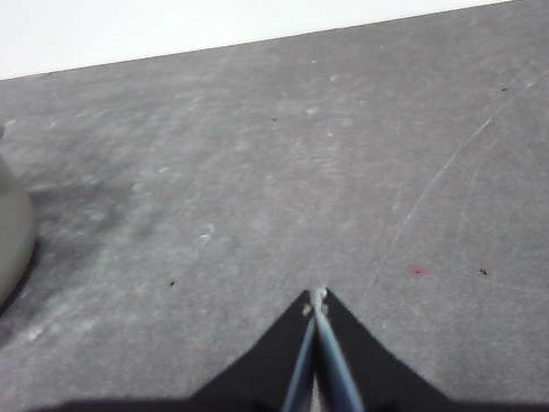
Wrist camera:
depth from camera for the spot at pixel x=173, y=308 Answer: 0.321 meters
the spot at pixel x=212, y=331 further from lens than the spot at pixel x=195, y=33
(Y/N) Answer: N
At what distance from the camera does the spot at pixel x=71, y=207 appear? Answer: 0.458 meters
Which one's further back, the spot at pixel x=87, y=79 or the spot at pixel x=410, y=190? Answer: The spot at pixel x=87, y=79
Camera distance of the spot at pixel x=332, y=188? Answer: 0.391 meters
